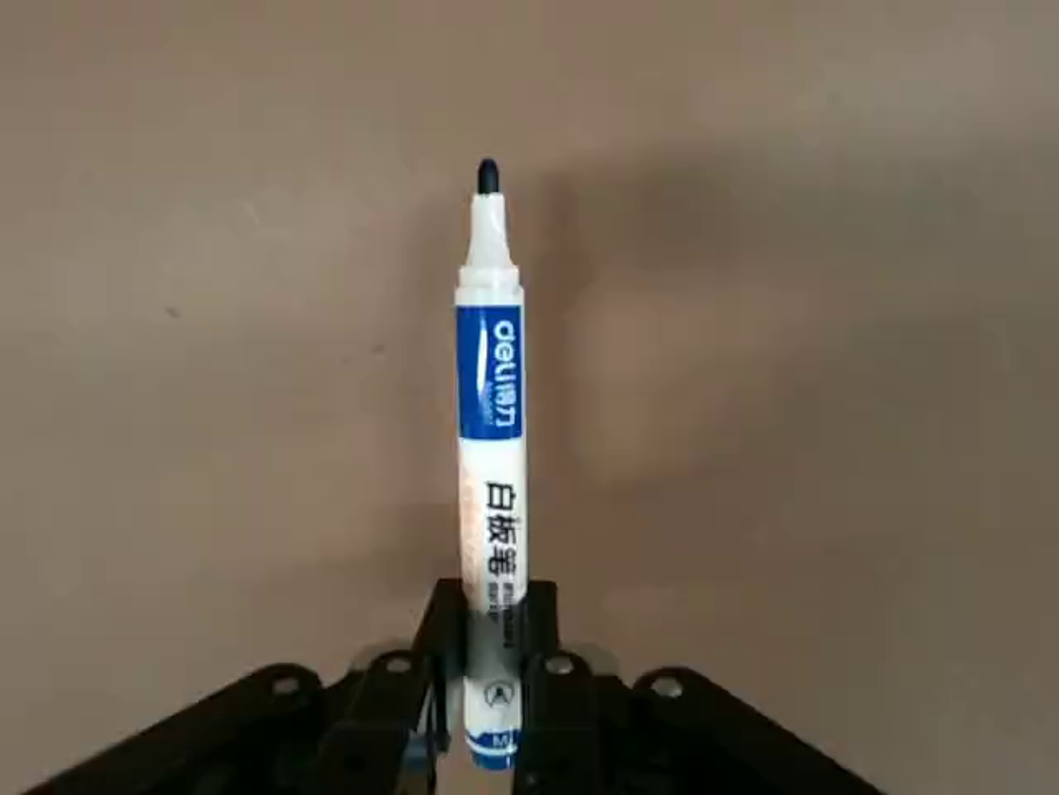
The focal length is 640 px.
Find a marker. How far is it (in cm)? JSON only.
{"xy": [490, 373], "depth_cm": 12.7}
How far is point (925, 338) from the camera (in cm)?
17.0
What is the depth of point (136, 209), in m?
0.163
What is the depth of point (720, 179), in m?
0.161
